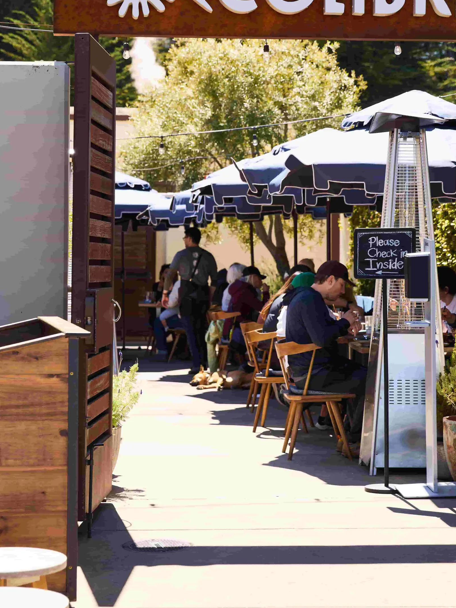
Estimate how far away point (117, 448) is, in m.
6.938
